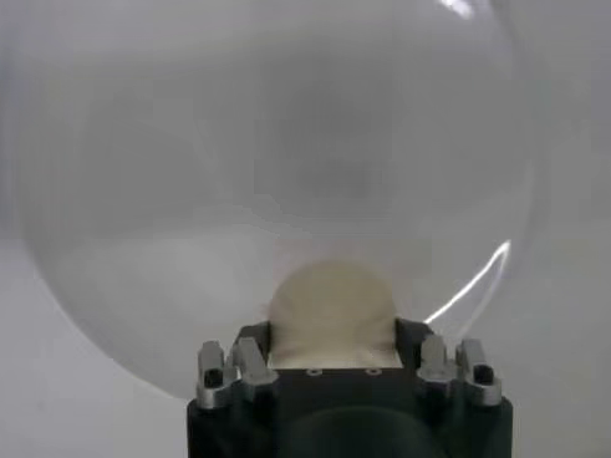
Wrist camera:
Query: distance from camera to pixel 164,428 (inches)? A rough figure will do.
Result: 10
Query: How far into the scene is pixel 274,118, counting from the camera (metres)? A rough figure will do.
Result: 0.26
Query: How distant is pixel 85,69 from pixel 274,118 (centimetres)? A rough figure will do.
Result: 11
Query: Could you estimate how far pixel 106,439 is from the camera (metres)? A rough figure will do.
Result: 0.26
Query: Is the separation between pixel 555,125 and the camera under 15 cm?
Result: No
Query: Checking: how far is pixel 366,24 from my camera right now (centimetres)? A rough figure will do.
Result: 26
